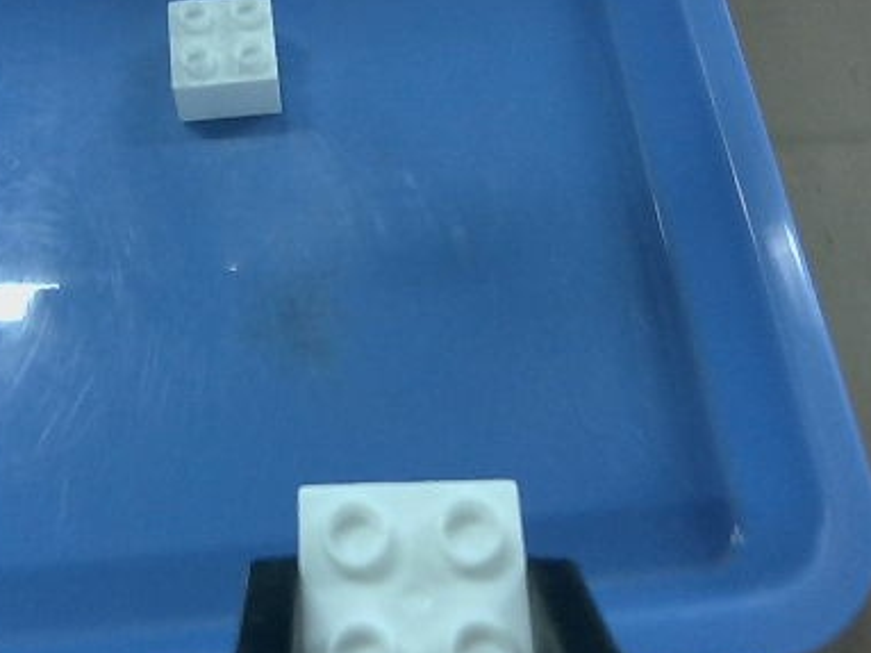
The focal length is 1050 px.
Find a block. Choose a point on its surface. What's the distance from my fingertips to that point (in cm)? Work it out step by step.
Where the fingertips would meet: at (414, 632), depth ≈ 16.0 cm
Block: at (412, 567), depth ≈ 14.6 cm
Ahead = object depth − fingertip depth = 14.6 − 16.0 = -1.4 cm
Right of the fingertips ≈ -0.1 cm
Down from the fingertips ≈ -1.4 cm
Straight-line distance = √(ahead² + right² + down²) = √((-1.4)² + (-0.1)² + (-1.4)²) = 2.0 cm
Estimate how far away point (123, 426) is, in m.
0.287
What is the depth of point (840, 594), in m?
0.240
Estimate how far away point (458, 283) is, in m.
0.306
